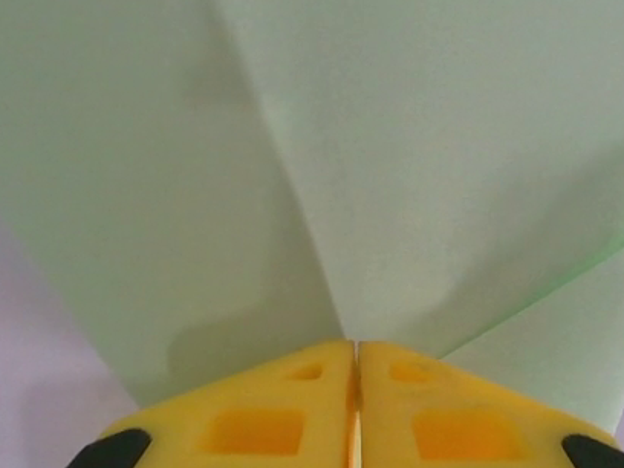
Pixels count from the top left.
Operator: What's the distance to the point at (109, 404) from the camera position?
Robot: 85 millimeters.
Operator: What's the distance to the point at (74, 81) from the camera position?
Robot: 72 millimeters.
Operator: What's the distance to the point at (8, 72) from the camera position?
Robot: 69 millimeters.
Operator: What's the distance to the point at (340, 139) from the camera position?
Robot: 84 millimeters.
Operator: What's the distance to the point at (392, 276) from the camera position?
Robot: 93 millimeters.
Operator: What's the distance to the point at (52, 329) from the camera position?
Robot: 80 millimeters.
